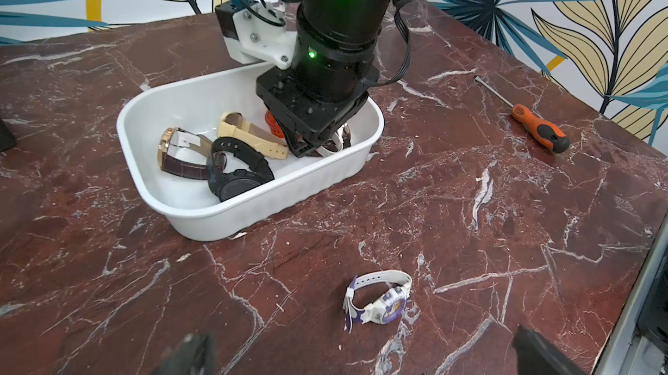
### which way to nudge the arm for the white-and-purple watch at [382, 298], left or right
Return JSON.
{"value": "right"}

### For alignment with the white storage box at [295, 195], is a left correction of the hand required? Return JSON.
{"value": true}

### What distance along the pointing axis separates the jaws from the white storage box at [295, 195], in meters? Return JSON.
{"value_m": 0.208}

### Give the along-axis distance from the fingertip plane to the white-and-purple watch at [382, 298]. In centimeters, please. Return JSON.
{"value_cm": 12.6}

